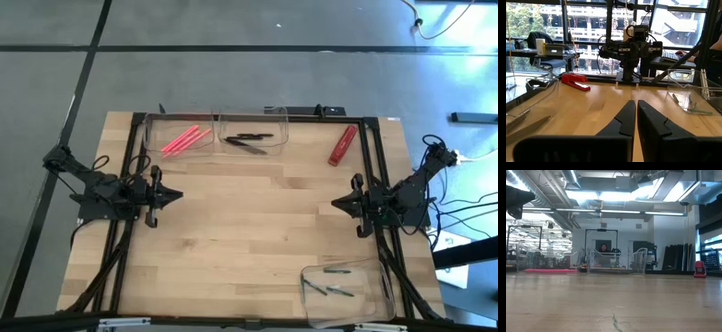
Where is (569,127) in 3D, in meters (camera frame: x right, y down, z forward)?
(-0.123, 0.130, 0.412)

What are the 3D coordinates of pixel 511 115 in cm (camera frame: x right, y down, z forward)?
(-30.7, 10.3, 45.2)

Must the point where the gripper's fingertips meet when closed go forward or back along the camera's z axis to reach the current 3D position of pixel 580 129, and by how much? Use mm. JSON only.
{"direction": "forward", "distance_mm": 297}

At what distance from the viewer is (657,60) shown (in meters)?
1.081

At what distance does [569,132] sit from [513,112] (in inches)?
8.55

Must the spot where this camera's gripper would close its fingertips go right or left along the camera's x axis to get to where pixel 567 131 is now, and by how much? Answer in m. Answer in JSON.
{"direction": "left", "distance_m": 0.140}

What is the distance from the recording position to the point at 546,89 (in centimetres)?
66.8

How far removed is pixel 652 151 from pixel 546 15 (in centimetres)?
367.8

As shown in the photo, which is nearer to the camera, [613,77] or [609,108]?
[609,108]

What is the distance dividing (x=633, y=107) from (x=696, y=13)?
10.987 ft

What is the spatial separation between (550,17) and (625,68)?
3.053 meters

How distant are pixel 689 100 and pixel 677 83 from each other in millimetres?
119

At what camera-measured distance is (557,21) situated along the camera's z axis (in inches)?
124.93

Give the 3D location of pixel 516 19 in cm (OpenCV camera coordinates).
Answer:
(-203.2, -128.9, 315.9)

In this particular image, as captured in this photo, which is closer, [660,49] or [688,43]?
[660,49]

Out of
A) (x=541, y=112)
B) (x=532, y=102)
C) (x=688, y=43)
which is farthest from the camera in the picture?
(x=688, y=43)

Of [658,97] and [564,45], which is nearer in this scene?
[658,97]

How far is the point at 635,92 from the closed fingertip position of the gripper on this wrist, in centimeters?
57.9

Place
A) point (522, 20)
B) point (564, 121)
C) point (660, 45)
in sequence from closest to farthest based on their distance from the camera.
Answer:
point (564, 121) < point (660, 45) < point (522, 20)

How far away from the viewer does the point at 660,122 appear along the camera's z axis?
0.068 meters

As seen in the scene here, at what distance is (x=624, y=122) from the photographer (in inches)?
2.69

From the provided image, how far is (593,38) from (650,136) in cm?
323.5

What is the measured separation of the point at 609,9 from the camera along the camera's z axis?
3.798 feet

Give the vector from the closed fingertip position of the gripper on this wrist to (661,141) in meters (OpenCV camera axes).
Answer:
(0.001, 0.003, -0.053)

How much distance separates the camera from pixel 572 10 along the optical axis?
306.0 centimetres

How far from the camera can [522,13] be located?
3.134 m

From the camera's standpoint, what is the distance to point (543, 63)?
9.794 feet
